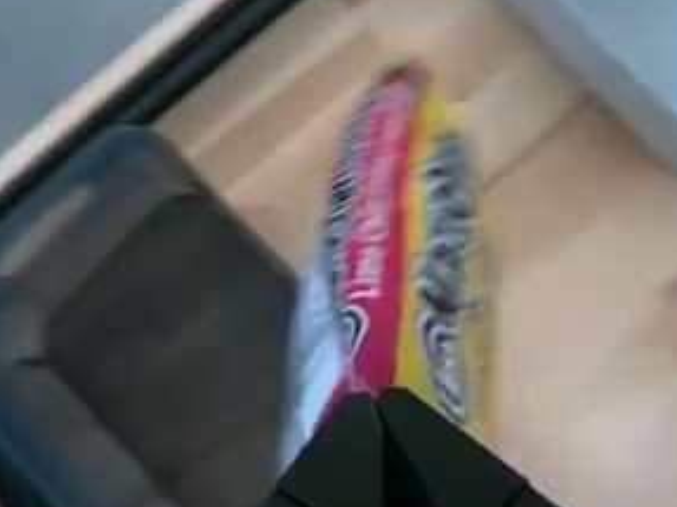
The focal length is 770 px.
how far is the point at (307,232) from the point at (171,385) in real life
In cm, please. A rough figure will do.
10
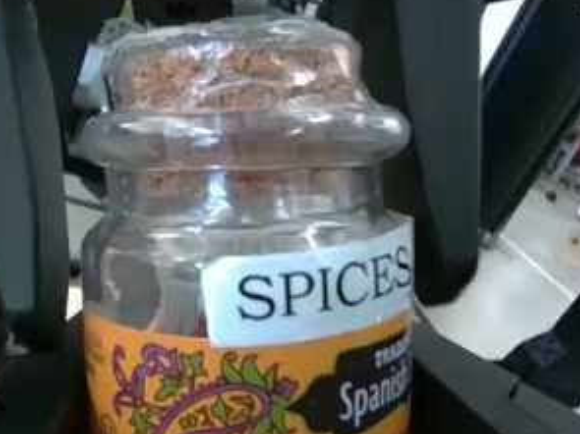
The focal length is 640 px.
how far is the point at (374,6) from the point at (533,319) in real life
In cm, please. A rough figure will do.
379
